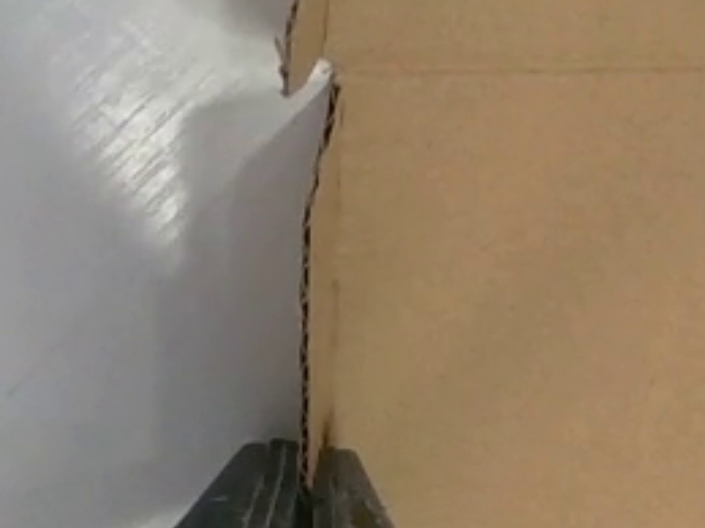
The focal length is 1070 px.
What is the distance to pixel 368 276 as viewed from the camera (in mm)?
150

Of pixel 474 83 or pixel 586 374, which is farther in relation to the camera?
pixel 586 374

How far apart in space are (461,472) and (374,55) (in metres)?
0.070

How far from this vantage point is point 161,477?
147 millimetres

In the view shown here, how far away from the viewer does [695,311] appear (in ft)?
0.583

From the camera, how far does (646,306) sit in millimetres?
173

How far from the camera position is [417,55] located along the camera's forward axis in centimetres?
14.0

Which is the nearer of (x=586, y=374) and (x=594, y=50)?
(x=594, y=50)

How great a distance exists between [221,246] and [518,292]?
0.049m

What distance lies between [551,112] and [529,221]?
1.6cm

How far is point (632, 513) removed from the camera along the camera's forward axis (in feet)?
0.623

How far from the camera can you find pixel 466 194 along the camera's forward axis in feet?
0.497

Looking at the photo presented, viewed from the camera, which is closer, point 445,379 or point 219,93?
point 219,93

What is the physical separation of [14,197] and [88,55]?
0.061 feet

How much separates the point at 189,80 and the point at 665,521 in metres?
0.123

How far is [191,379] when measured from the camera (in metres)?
0.143

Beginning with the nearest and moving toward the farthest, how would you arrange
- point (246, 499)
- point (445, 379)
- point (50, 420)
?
point (246, 499), point (50, 420), point (445, 379)

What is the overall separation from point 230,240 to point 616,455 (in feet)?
0.277

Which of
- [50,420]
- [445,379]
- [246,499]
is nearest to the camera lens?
[246,499]

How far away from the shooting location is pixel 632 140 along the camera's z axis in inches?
6.26

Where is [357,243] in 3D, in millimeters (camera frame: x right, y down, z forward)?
(1, -3, 147)

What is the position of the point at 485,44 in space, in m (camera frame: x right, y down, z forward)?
(0.018, -0.029, 0.144)

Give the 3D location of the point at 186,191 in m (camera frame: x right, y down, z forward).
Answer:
(-0.021, -0.009, 0.133)
